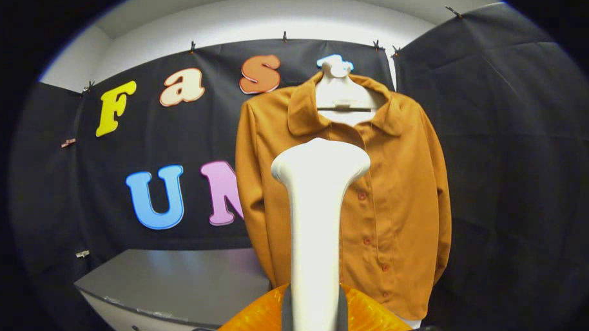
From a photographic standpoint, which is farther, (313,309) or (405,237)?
(405,237)

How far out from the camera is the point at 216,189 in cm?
90.7

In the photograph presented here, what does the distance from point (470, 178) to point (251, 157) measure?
0.79m

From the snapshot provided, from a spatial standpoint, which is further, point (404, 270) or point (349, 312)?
point (404, 270)

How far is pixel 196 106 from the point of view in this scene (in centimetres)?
91.5

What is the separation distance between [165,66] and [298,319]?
4.317 feet

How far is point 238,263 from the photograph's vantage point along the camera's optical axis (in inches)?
16.63

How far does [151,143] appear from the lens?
2.763 feet

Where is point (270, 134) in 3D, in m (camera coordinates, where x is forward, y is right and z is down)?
(0.397, -0.045, -0.069)

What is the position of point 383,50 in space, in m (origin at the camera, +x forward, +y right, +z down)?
(1.187, 0.585, -0.973)

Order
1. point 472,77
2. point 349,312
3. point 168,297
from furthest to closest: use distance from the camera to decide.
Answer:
point 472,77
point 168,297
point 349,312

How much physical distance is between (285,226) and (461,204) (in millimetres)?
747

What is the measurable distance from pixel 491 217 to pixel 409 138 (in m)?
0.52

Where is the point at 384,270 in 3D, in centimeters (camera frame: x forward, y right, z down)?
(34.8, 18.1, 23.9)

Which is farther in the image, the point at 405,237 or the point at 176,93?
the point at 176,93

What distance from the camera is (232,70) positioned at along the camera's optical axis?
3.191ft

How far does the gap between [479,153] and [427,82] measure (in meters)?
0.56

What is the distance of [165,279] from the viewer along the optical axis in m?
0.34

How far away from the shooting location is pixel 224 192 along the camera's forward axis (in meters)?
0.91

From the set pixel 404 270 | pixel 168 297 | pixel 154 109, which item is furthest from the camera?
pixel 154 109

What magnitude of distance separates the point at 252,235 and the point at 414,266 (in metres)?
0.35

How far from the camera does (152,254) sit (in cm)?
48.2

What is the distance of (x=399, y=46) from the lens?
3.855 feet
